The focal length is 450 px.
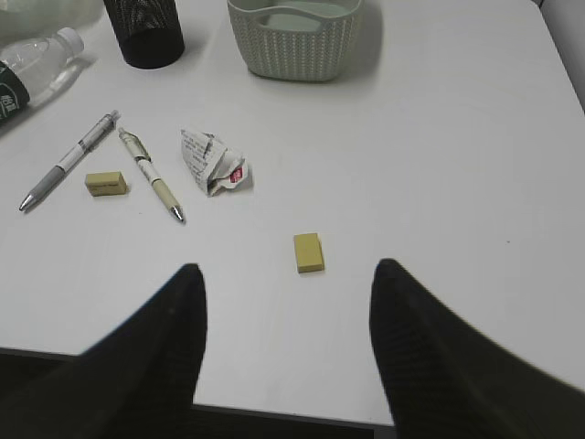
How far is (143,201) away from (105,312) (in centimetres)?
11.1

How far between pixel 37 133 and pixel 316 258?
337 mm

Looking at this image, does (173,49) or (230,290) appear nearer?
(230,290)

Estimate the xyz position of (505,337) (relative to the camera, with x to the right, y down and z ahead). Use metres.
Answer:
(0.159, 0.101, 0.340)

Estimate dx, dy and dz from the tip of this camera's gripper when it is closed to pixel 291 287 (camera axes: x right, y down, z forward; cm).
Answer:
(-0.2, 4.5, 24.7)

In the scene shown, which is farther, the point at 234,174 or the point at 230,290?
the point at 234,174

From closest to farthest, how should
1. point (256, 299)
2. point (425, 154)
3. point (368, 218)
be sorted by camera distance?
1. point (256, 299)
2. point (368, 218)
3. point (425, 154)

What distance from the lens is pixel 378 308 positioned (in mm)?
112

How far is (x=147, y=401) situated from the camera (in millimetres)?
75

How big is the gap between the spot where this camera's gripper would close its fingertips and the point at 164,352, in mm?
43

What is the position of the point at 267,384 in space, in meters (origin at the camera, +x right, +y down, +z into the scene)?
(-0.019, 0.130, 0.322)

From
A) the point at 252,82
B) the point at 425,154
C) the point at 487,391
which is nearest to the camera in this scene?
the point at 487,391

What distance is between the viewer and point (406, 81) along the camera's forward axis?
1.730 ft

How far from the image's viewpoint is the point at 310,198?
425 millimetres

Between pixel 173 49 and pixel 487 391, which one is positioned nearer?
pixel 487 391

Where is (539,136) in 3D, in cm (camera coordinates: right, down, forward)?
(25.3, -6.8, 46.7)

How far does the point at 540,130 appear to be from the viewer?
472 millimetres

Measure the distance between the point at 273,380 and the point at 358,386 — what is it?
6.1 centimetres

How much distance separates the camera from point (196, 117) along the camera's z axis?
49.8 centimetres

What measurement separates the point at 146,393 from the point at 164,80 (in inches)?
20.16

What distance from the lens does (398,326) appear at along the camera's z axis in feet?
0.319

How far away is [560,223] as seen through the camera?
15.78 inches

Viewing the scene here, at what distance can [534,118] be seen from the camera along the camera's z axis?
1.584 feet

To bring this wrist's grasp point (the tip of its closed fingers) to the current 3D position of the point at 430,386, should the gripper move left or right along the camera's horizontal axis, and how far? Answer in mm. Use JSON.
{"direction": "right", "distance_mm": 25}

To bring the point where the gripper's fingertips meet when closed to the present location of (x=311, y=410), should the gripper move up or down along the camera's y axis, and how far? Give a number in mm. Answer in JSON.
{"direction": "down", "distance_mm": 118}

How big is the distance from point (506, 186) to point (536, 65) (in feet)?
0.666

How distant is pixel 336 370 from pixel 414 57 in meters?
0.395
